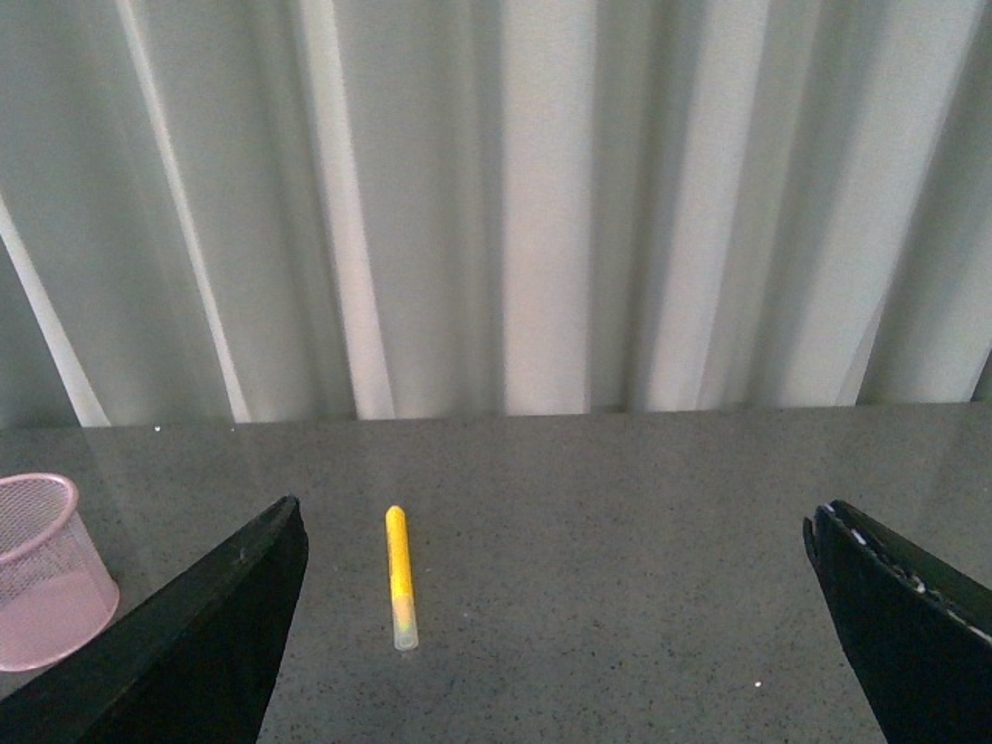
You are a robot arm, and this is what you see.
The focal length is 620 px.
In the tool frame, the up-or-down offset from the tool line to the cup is 21.1 cm down.
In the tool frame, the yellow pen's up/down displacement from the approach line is 28.6 cm down.
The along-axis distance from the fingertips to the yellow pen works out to 24.6 cm.
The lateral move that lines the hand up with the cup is 28.4 cm left.
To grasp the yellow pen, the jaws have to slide left.
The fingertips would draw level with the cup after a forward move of 19.5 cm.
